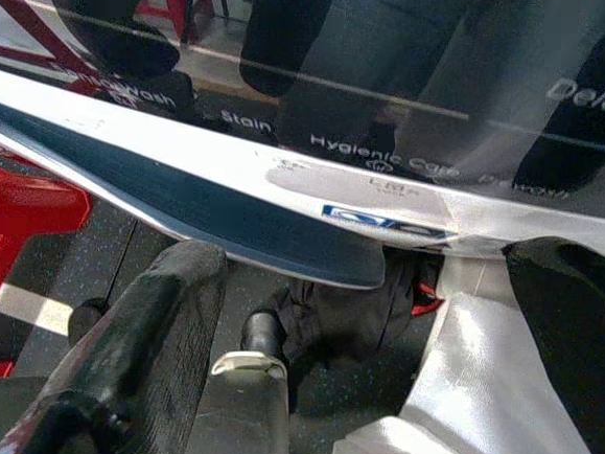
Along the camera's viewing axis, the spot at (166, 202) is 6.3 inches out.
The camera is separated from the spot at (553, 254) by 3.4 inches.
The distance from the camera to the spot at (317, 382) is 25.2 inches.
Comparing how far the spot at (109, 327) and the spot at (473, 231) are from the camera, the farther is the spot at (473, 231).
